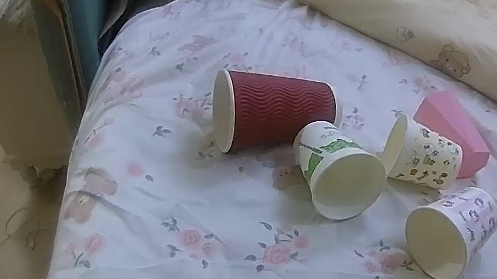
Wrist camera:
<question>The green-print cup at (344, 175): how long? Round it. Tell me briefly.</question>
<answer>4 inches end to end.</answer>
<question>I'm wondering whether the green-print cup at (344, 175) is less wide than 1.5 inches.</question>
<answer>no</answer>
